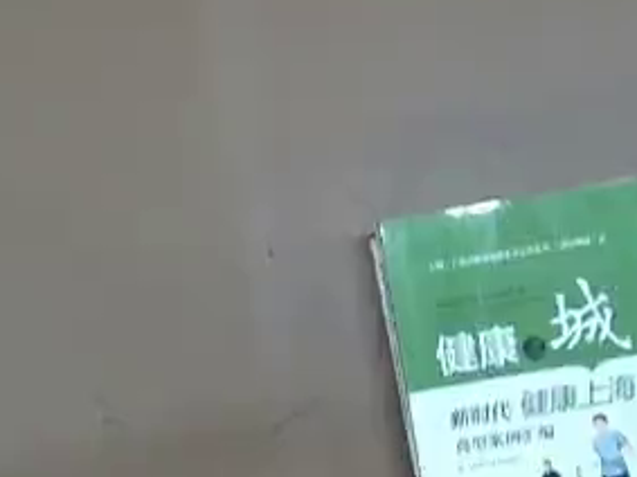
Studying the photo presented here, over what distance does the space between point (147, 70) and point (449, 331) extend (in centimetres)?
27.6

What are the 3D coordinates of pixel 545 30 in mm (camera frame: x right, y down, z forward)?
(157, -143, 619)

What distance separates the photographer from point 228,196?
0.61 metres

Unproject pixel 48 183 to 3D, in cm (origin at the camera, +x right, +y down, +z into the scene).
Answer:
(-18.8, -3.7, 61.7)

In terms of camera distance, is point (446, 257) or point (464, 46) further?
point (464, 46)

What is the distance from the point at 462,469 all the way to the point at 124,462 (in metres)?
0.23

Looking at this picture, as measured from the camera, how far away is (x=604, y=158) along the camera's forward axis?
610mm

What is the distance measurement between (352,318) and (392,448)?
0.312 feet

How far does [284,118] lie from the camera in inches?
24.31

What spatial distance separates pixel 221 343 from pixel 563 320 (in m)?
0.23

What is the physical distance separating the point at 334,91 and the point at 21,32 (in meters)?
0.22

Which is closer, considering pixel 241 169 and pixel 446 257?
pixel 446 257

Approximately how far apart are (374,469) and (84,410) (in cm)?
20.7

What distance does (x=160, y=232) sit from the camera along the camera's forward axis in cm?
61.2

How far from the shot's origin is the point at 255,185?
0.61 m

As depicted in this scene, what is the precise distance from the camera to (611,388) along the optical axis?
1.815ft

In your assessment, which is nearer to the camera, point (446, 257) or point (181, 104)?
point (446, 257)

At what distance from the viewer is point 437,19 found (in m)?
0.62

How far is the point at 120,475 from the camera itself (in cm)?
59.7

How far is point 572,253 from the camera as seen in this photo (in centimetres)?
55.9

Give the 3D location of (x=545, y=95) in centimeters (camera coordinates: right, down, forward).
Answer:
(15.7, -9.8, 61.5)
